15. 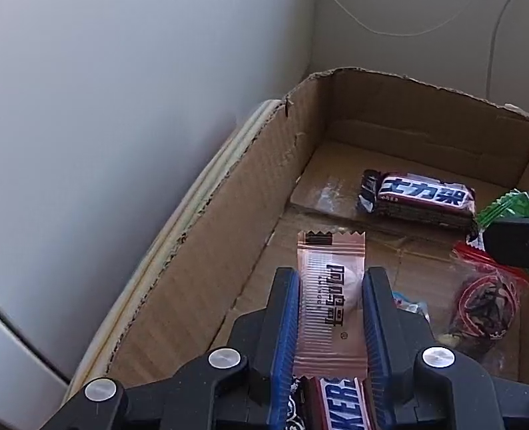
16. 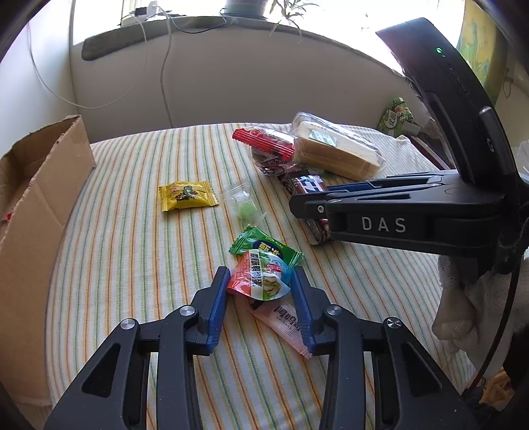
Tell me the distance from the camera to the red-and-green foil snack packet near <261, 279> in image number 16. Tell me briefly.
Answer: I'd say 11.2 cm.
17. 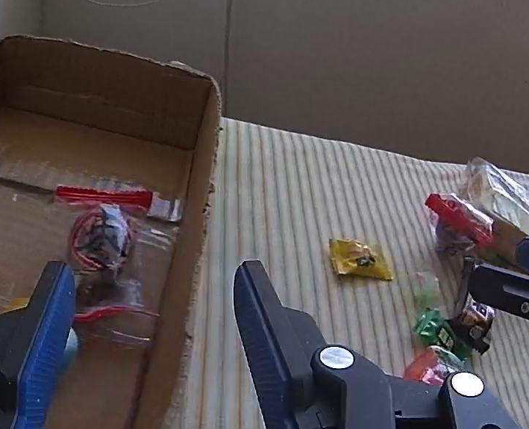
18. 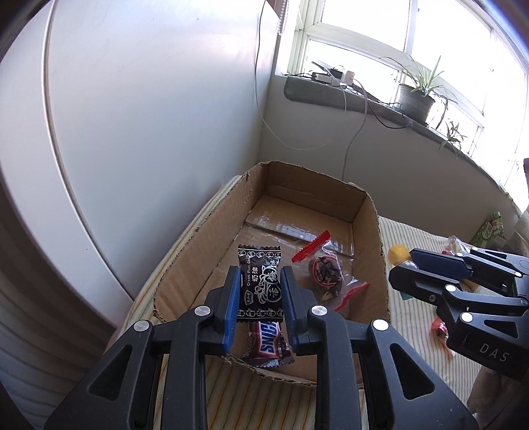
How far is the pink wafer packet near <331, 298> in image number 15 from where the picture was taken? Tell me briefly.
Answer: That's 11.8 cm.
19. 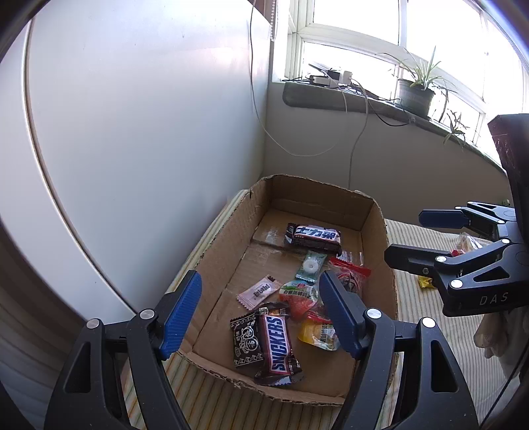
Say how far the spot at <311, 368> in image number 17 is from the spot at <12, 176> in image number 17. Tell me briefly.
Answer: approx 23.7 cm
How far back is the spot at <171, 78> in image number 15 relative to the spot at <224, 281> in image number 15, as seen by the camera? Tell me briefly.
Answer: Estimated 5.8 cm.
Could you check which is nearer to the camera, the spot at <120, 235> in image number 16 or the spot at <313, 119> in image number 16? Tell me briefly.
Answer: Going with the spot at <120, 235> in image number 16.
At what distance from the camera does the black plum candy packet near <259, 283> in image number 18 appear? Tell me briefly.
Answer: 11.3 cm, roughly.
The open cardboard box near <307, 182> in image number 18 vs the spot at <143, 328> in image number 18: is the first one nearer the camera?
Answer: nope
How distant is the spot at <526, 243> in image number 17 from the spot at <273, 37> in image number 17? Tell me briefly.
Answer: It's about 53.3 cm.
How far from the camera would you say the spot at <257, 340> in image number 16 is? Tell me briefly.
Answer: Somewhere near 10.3 cm.
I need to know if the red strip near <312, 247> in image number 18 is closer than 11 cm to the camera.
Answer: nope
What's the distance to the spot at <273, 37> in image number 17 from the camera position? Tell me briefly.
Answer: 66.5 cm or so.
